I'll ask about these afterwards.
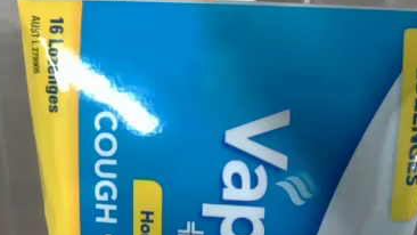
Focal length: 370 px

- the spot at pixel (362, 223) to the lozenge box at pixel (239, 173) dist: 2.4 cm
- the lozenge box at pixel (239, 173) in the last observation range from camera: 6.5 cm
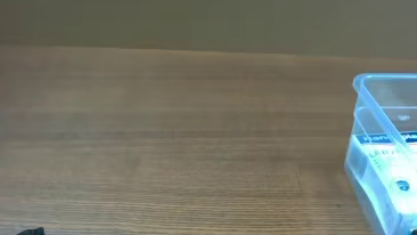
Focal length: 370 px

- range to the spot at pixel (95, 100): 48.2 cm
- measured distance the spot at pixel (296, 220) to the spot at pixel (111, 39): 43.6 cm
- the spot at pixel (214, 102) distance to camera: 48.3 cm
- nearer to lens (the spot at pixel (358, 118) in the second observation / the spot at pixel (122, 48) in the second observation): The spot at pixel (358, 118) in the second observation
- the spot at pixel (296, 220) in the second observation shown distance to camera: 31.9 cm
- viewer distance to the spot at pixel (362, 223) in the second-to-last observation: 6.5 cm
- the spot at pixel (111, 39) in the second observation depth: 61.4 cm
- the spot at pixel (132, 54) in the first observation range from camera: 6.4 cm
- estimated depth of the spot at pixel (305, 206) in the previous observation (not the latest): 6.5 cm
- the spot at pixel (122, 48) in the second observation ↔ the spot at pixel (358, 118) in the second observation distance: 41.5 cm
